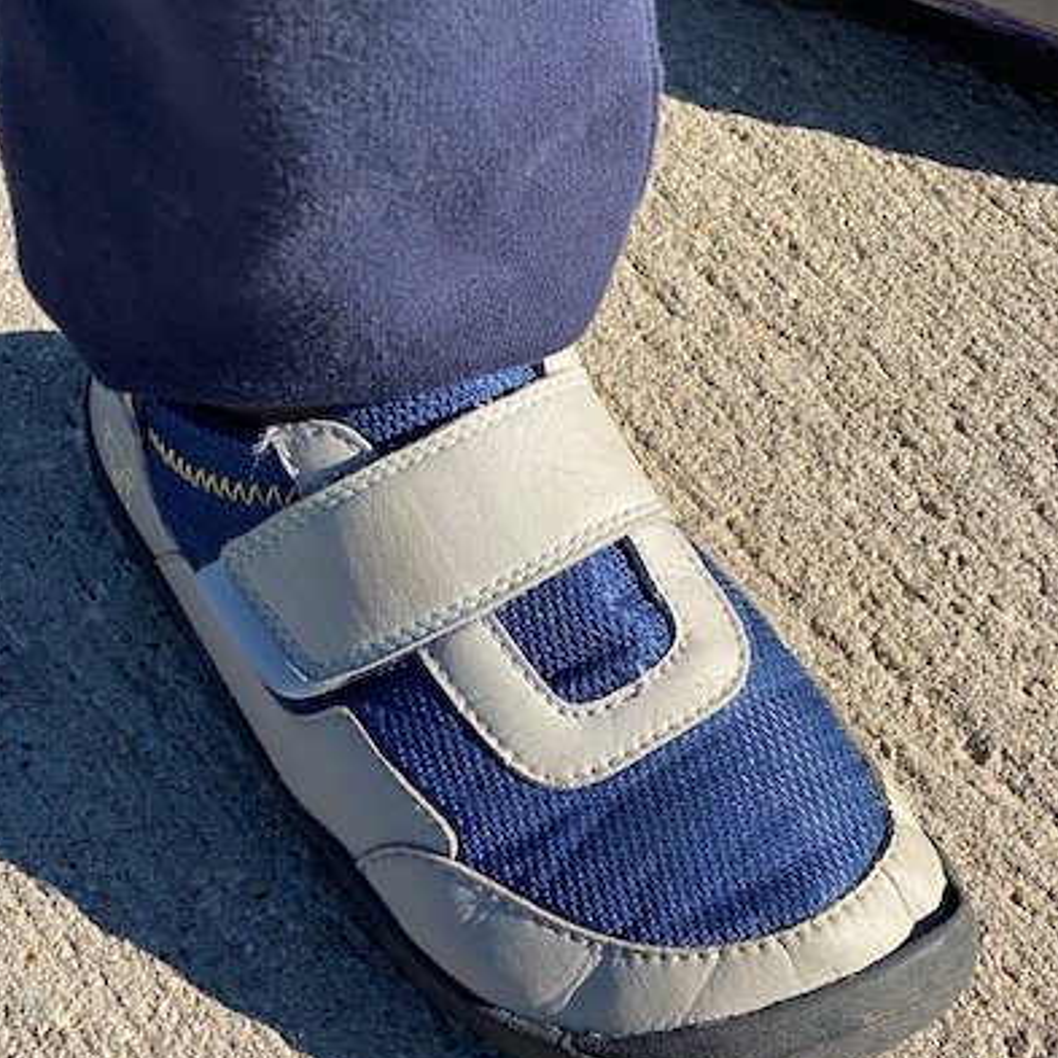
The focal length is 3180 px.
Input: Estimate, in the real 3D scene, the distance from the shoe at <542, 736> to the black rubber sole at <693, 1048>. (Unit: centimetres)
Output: Somewhere around 5.3 cm.
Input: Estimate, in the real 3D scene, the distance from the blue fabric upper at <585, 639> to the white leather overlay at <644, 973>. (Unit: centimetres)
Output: Somewhere around 5.2 cm.
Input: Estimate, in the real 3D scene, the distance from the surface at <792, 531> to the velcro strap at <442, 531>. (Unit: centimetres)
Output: Somewhere around 10.2 cm.
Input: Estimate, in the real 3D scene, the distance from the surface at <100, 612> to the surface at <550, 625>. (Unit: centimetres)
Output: Somewhere around 9.5 cm.
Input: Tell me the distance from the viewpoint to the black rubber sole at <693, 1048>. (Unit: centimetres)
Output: About 48.9 cm from the camera.
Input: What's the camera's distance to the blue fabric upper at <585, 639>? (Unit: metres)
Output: 0.498 m from the camera.
